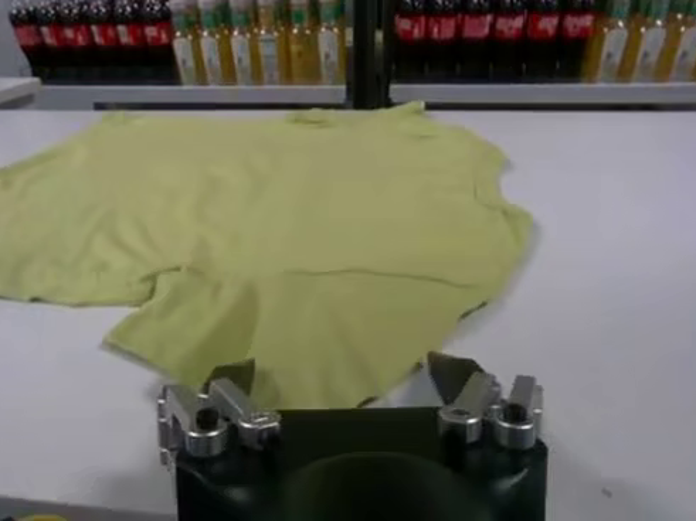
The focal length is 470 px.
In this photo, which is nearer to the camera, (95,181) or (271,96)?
(95,181)

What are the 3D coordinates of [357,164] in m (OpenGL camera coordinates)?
(0.010, 0.099, -0.491)

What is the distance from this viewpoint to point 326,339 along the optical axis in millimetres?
262

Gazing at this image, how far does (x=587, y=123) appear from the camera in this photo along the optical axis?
597mm

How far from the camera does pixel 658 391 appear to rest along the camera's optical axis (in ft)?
0.763

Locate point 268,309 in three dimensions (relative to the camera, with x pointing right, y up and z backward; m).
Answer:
(-0.049, -0.030, -0.287)

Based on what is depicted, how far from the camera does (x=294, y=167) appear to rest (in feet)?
1.600

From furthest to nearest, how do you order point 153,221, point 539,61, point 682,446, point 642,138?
point 539,61
point 642,138
point 153,221
point 682,446

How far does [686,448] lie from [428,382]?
0.369 feet

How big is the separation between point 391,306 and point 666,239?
0.754 ft

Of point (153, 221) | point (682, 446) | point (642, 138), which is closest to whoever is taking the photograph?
point (682, 446)

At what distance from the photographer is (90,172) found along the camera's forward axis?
0.489 metres

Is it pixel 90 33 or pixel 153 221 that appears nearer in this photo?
pixel 153 221

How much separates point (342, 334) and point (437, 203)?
189 mm

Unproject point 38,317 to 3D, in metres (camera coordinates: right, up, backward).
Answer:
(-0.192, -0.036, -0.284)

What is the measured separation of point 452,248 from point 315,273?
0.104 meters

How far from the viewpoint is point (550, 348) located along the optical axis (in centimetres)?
25.9

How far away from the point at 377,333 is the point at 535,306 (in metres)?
0.103

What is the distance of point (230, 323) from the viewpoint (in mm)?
277

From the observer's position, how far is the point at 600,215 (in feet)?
1.284

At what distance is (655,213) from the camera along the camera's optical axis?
1.295 ft

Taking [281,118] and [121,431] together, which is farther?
[281,118]

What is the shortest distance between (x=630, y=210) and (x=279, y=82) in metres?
0.945
